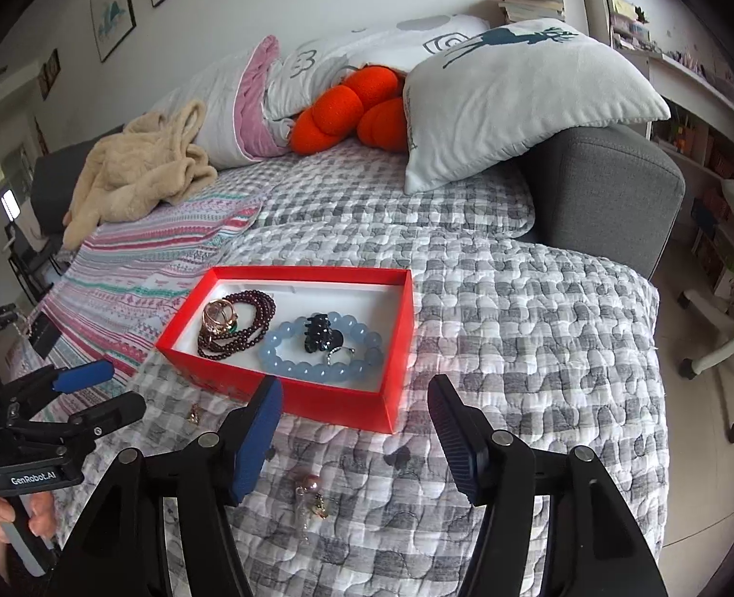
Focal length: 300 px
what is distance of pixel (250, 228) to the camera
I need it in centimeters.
46.0 cm.
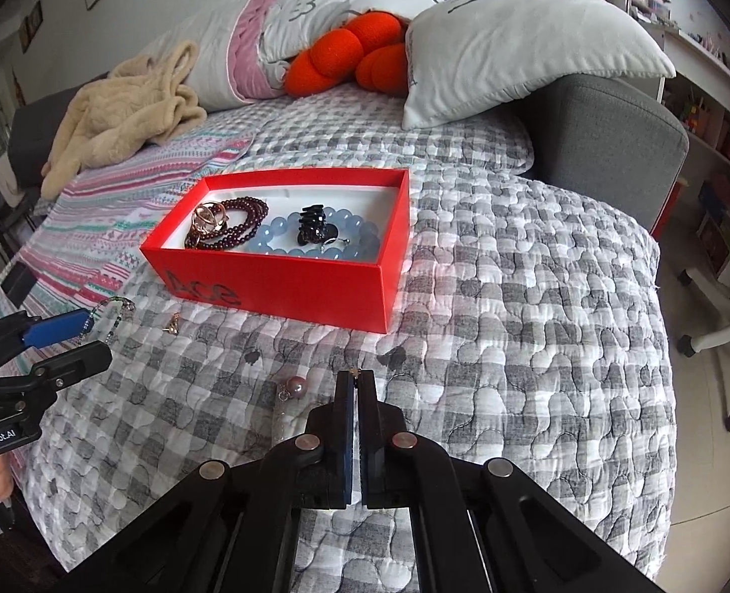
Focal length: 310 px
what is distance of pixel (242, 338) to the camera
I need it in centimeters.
19.1 cm.
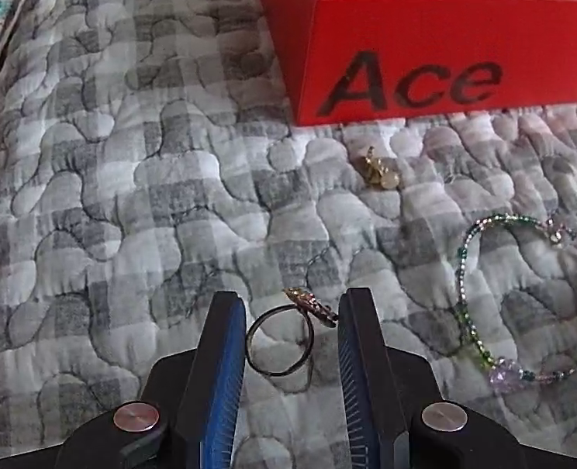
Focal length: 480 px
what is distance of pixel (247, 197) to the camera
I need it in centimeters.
18.9 cm.
